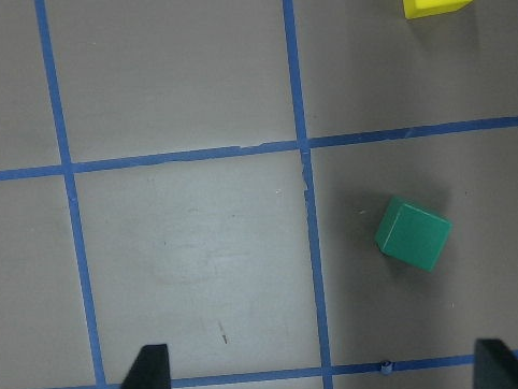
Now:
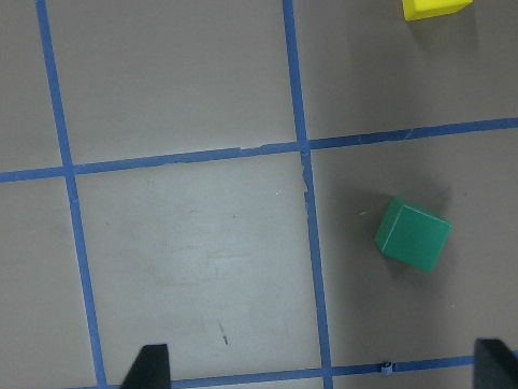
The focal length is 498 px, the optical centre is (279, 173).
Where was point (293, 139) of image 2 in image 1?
[293, 137]
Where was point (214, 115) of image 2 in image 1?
[214, 113]
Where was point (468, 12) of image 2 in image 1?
[468, 10]
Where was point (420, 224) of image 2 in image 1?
[420, 223]
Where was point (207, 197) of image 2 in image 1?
[207, 195]
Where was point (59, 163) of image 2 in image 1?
[58, 162]
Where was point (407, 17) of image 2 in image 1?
[408, 16]
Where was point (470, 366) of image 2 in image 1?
[470, 366]
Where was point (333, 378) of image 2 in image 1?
[333, 377]
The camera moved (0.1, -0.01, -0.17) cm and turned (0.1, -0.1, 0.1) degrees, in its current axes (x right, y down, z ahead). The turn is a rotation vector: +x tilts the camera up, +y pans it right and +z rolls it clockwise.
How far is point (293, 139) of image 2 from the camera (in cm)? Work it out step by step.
Same point in image 1: (293, 137)
Lens distortion: small
With the camera's turn undone = (293, 137) rotated by (-0.1, 0.1, -0.1) degrees = (294, 138)
Parallax in x = 294 − 293 = 1 px, too small to triangulate
Depth by eye ≈ 49.3 cm
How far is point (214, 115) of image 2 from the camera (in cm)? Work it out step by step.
Same point in image 1: (214, 113)
Lens distortion: small
With the camera's turn undone = (214, 113) rotated by (-0.1, 0.1, -0.1) degrees = (215, 114)
Parallax in x = 215 − 214 = 1 px, too small to triangulate
Depth by eye ≈ 49.4 cm
